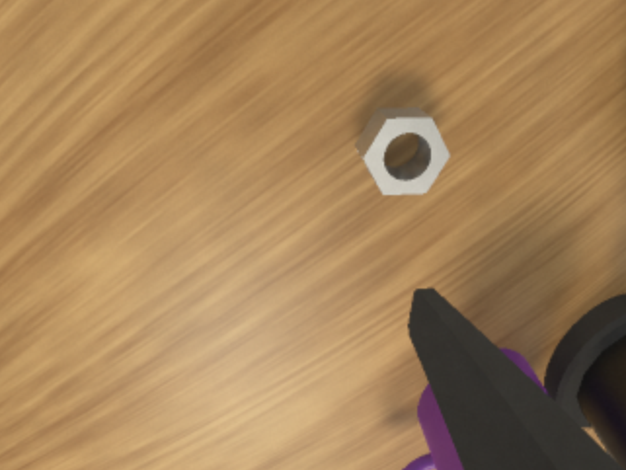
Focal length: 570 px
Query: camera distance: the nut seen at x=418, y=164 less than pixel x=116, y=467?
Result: yes
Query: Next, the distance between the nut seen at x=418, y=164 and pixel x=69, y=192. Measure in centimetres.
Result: 15.0 centimetres
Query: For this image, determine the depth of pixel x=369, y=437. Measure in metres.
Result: 0.319 metres
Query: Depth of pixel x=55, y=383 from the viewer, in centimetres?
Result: 27.4 centimetres
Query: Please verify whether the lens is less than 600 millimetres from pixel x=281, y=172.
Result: yes
